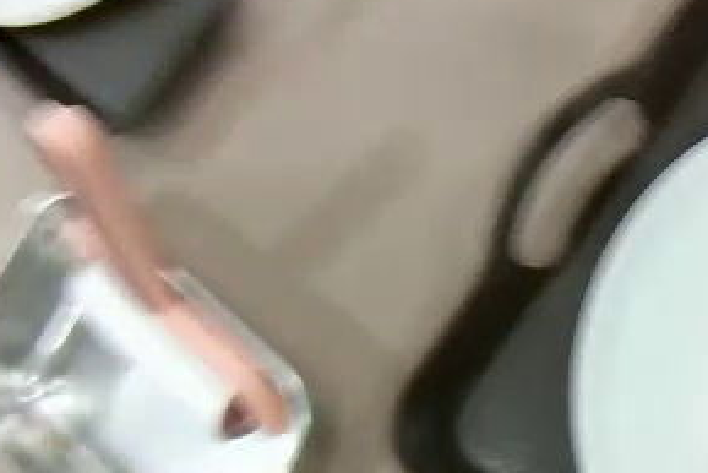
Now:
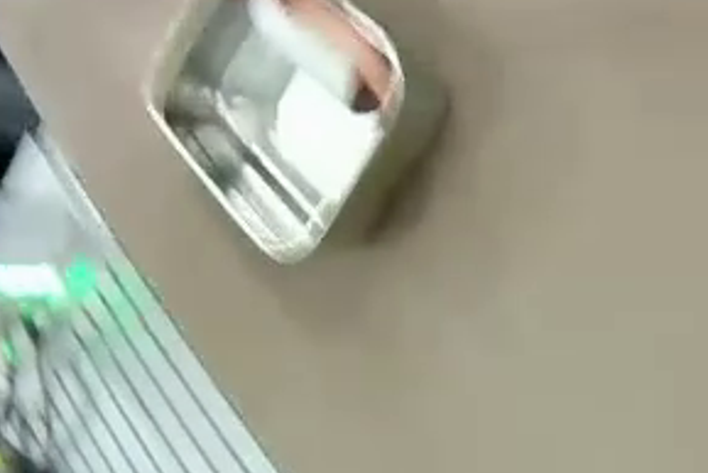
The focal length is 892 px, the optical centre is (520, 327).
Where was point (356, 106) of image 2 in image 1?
[235, 439]
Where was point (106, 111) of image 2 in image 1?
out of view
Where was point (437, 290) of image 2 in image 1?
out of view
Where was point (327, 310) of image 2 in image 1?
out of view
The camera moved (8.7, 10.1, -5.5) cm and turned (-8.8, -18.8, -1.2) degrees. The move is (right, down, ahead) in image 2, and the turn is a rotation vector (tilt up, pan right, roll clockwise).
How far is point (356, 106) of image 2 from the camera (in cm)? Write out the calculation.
Same point in image 1: (235, 439)
Lens distortion: too large to triangulate
Depth by eye ≈ 44.4 cm
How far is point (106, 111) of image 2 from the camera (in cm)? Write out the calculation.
Same point in image 1: out of view, so can't triangulate
Depth by eye ≈ 62.1 cm
